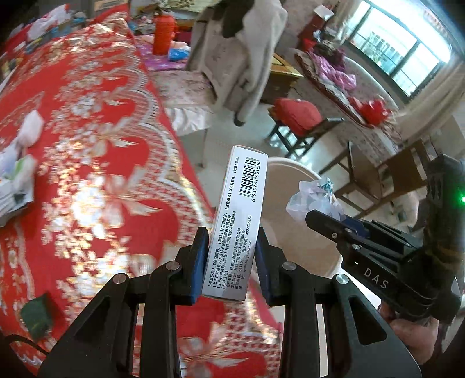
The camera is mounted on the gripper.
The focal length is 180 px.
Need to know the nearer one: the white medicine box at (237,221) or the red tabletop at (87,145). the white medicine box
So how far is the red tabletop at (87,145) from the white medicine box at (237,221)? approx. 9 in
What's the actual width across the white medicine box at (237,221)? approx. 1 in
